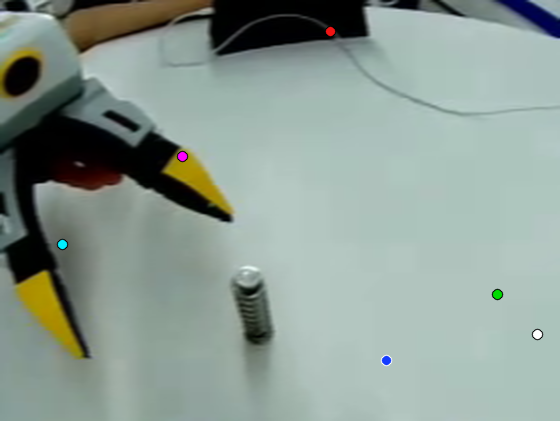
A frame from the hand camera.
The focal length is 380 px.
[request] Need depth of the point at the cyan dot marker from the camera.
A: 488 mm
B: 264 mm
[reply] B
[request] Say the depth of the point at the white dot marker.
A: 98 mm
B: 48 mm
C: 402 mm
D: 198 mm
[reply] D
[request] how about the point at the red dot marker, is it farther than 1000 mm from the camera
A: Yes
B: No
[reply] B
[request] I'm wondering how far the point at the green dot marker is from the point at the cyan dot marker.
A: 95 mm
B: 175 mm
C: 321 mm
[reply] C
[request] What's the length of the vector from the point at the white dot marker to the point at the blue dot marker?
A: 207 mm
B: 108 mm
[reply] B
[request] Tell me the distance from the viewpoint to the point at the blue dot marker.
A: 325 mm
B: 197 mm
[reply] B
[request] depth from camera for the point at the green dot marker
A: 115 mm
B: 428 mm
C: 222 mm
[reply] C
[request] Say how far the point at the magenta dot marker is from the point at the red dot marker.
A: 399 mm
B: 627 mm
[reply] A
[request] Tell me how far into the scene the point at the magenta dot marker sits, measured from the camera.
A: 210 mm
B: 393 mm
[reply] A
